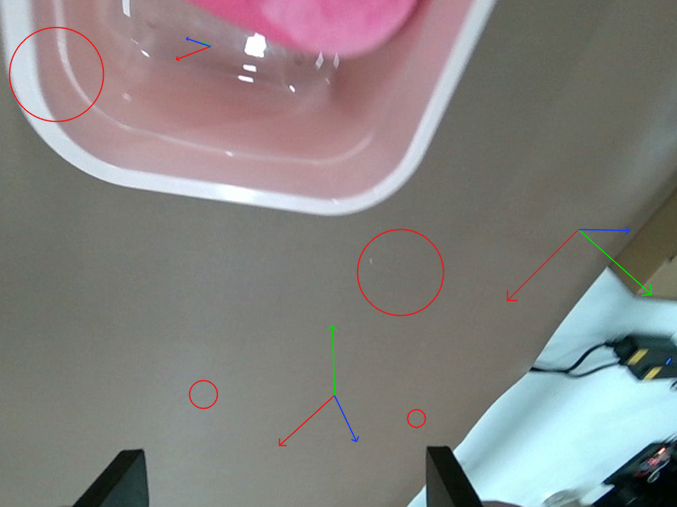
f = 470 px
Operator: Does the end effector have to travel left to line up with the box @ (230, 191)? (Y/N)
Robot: Y
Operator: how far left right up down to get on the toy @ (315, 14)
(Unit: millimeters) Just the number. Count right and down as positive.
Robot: [11, -219]
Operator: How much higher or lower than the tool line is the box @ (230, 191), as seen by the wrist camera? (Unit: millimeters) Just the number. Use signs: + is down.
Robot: -102
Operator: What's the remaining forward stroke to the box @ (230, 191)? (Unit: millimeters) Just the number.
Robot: 143
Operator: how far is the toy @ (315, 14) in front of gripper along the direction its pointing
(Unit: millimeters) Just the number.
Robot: 170
